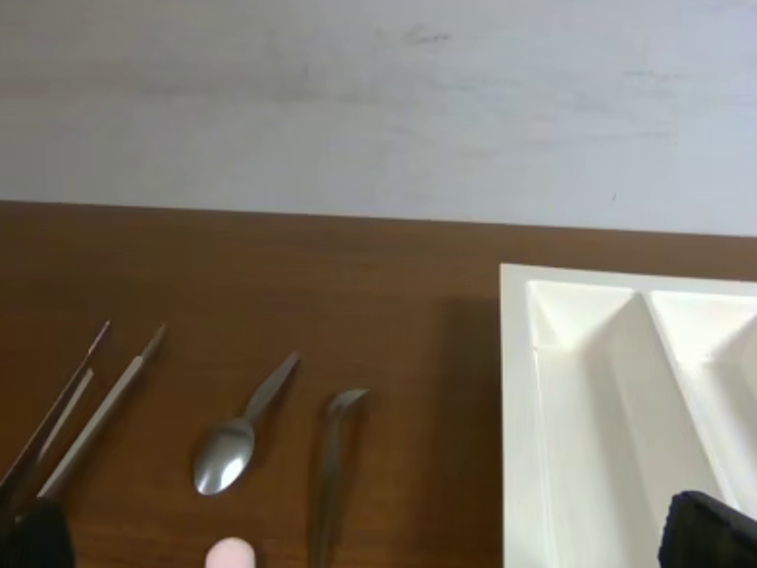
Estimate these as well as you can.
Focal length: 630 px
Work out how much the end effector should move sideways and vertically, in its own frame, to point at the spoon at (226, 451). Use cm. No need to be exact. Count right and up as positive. [-8, -15]
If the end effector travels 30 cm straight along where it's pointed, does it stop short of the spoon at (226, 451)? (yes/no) no
